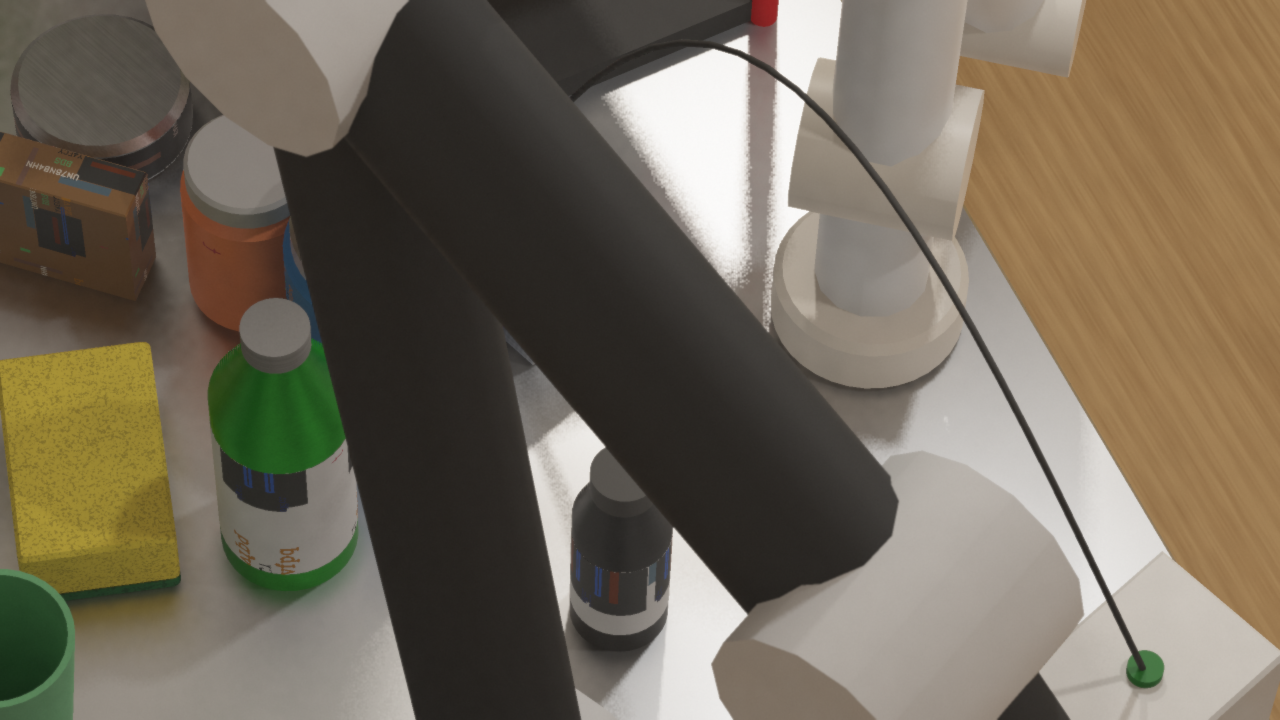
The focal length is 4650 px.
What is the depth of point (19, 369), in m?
2.108
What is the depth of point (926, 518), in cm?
149.0
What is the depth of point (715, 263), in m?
2.198
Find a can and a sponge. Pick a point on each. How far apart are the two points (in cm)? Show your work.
Can: pixel (104, 93), depth ≈ 220.0 cm
Sponge: pixel (88, 471), depth ≈ 207.9 cm
Offset in the image plane ≈ 17.6 cm
Depth offset = 220.0 - 207.9 = 12.1 cm
Straight-line distance = sqrt(offset in the image plane^2 + depth offset^2) = sqrt(17.6^2 + 12.1^2) = 21.4 cm
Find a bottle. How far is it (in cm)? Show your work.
Location: (618, 560)
Opposite edges: (571, 548), (671, 551)
Size in the image = sqrt((671 - 571)^2 + (551 - 548)^2) = 100 px
Physical size ≈ 4.4 cm
Depth = focal length * physical size / size in the image = 4650 * 4.4 / 100 = 204.6 cm
